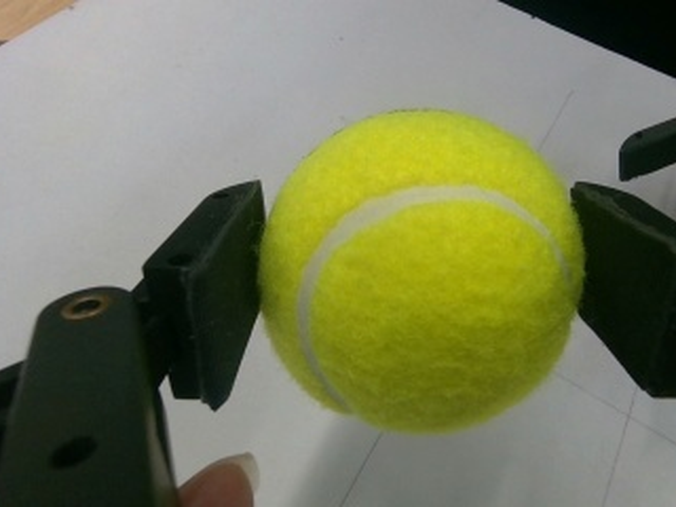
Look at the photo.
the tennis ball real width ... 0.066 metres.
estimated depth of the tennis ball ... 0.078 metres.
